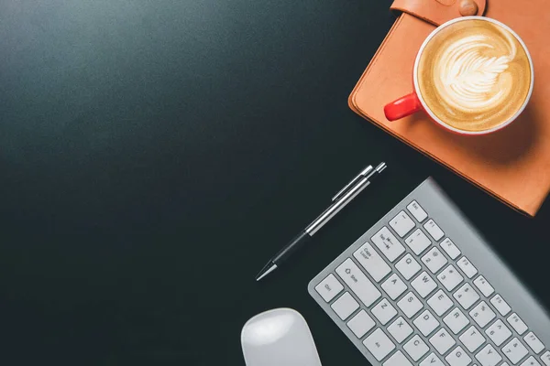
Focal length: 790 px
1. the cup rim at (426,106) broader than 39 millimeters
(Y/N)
Y
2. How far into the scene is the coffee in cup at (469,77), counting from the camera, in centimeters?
58.3 centimeters
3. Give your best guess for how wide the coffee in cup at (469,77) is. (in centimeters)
8.6 centimeters
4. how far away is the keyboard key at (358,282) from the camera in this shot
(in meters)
0.642 meters
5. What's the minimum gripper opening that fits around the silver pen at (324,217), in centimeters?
0.8 centimeters
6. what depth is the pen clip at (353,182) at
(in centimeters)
65.7 centimeters
